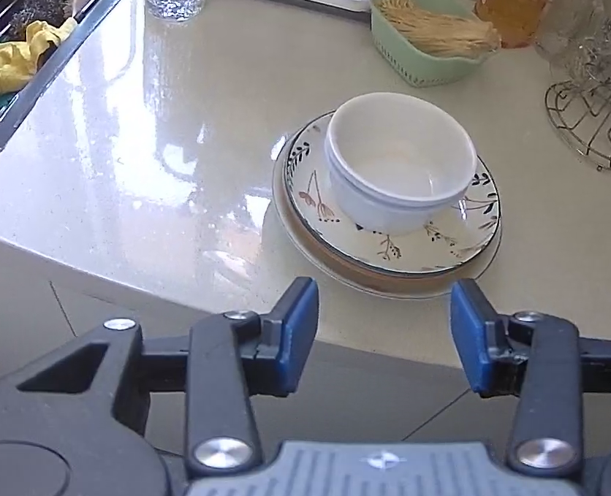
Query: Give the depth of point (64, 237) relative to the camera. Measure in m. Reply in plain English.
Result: From the lens, point (64, 237) is about 0.420 m away.
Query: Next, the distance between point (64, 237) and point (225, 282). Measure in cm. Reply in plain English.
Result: The vector from point (64, 237) to point (225, 282) has a length of 13.9 cm.
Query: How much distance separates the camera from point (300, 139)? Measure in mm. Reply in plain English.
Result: Point (300, 139) appears at a camera distance of 463 mm.
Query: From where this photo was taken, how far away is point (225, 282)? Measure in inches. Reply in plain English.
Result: The camera sees point (225, 282) at a depth of 16.8 in.
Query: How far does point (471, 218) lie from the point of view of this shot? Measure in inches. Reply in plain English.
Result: The z-distance from the camera to point (471, 218) is 18.0 in.
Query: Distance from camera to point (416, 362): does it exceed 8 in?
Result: yep
